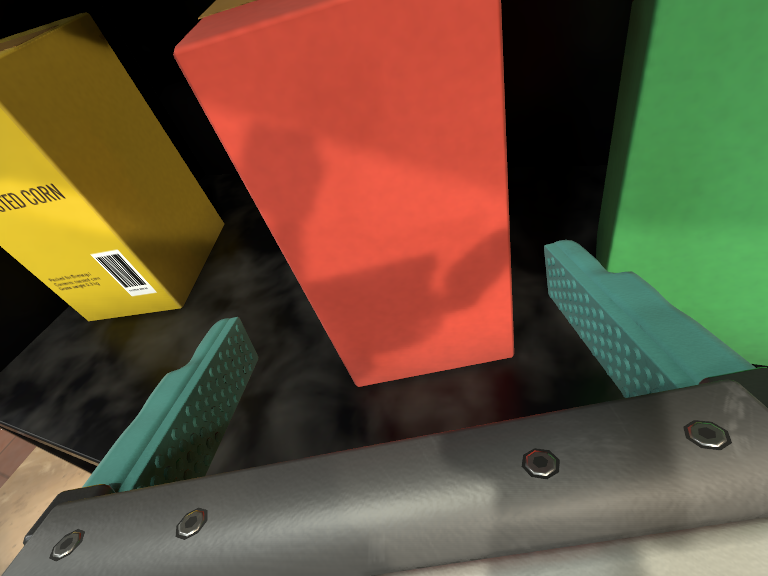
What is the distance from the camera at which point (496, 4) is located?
0.123 m

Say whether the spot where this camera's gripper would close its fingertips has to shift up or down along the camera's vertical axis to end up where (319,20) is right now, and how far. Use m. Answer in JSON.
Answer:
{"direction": "up", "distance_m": 0.085}

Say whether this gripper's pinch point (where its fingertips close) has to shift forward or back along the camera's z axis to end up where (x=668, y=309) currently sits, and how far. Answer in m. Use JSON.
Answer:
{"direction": "back", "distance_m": 0.057}

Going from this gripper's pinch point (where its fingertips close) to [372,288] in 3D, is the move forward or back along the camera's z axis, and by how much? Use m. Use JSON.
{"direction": "forward", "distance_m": 0.050}

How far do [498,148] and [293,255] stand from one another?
0.095m

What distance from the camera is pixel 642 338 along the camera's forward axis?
0.294ft

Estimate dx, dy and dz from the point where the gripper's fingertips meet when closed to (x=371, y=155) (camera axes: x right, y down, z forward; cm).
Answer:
(-0.7, -5.5, 0.1)

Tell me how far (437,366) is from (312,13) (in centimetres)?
19.1

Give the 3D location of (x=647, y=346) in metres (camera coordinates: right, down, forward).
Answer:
(0.055, 0.012, 0.087)

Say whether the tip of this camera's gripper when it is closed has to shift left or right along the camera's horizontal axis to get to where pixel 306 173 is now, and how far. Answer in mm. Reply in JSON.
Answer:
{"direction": "left", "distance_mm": 32}

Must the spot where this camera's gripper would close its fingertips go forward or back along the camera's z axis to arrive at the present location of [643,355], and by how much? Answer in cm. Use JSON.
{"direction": "back", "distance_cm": 6.6}

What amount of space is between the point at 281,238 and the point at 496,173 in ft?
0.301

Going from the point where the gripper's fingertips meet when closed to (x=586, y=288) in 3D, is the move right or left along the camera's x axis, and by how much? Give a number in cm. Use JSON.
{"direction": "right", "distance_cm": 5.2}

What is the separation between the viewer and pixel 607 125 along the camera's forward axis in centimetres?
33.5

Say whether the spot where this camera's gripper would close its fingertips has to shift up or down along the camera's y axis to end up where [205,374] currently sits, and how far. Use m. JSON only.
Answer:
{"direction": "down", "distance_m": 0.020}

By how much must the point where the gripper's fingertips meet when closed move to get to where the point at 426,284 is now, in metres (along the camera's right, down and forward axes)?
(0.018, -0.008, 0.050)

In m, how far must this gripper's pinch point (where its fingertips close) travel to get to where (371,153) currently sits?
0.056

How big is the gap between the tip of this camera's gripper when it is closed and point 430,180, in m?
0.052

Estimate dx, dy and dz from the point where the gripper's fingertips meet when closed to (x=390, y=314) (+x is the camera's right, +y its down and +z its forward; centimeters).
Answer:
(0.1, 0.7, 6.4)

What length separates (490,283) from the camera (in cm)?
20.5
